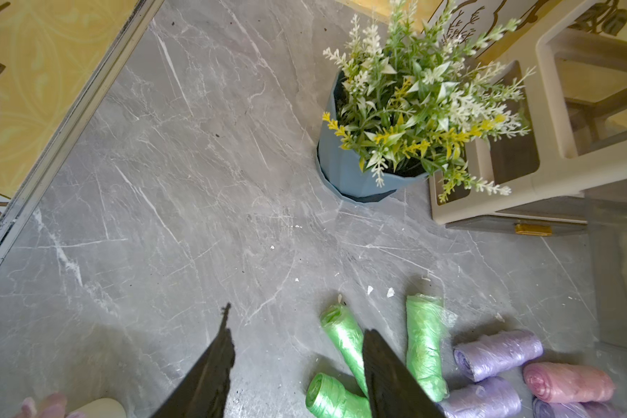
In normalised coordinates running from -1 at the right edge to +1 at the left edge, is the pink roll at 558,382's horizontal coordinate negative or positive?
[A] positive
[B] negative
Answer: B
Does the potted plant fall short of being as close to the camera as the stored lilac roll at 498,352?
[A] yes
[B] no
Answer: B
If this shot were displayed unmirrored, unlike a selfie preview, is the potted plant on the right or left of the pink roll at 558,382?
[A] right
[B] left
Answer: B
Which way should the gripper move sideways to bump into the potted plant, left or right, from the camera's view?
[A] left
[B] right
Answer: B
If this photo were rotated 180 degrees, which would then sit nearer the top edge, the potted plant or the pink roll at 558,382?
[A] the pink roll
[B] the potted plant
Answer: A
